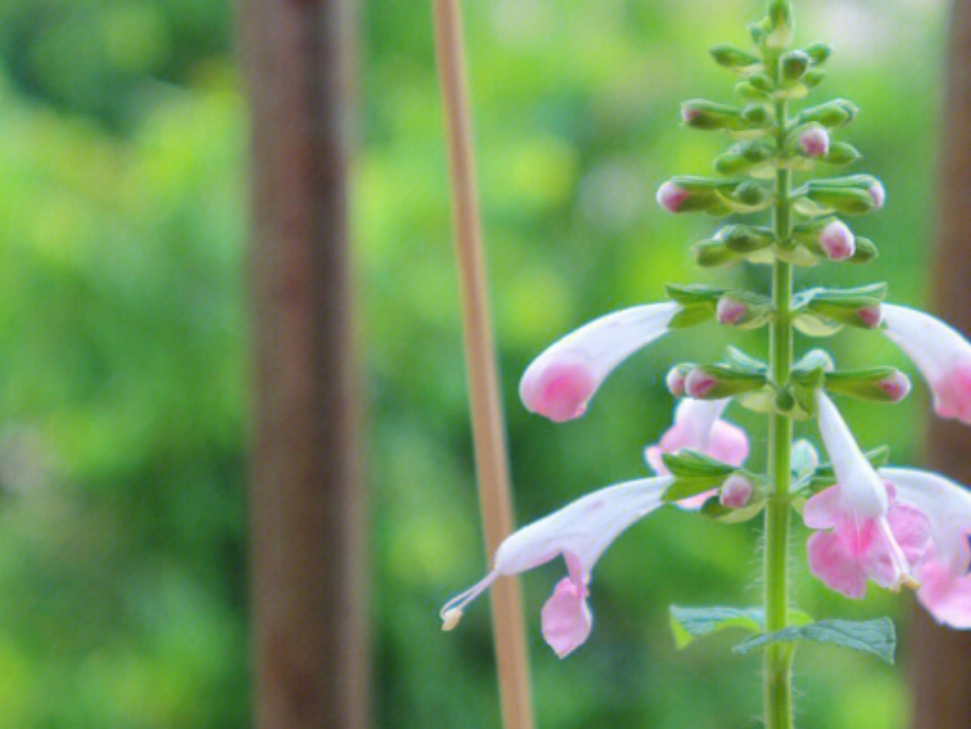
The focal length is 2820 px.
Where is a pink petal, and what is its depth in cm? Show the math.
Location: (589, 358)
Edges: (525, 404), (669, 302)
Size in the image = sqrt((669 - 525)**2 + (404 - 302)**2) = 176 px
Real size ~ 1.6 cm
Distance = focal length * real size / size in the image = 2820 * 1.6 / 176 = 25.6 cm
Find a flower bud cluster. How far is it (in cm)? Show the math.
Location: (706, 453)
Edges: (773, 6), (822, 582)
Size in the image = sqrt((822 - 773)**2 + (582 - 6)**2) = 578 px
Real size ~ 5.0 cm
Distance = focal length * real size / size in the image = 2820 * 5.0 / 578 = 24.4 cm
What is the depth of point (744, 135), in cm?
24.0
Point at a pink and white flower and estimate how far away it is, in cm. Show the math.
Location: (572, 546)
Edges: (447, 627), (663, 478)
Size in the image = sqrt((663 - 447)**2 + (627 - 478)**2) = 262 px
Real size ~ 2.3 cm
Distance = focal length * real size / size in the image = 2820 * 2.3 / 262 = 24.8 cm
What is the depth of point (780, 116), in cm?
24.1
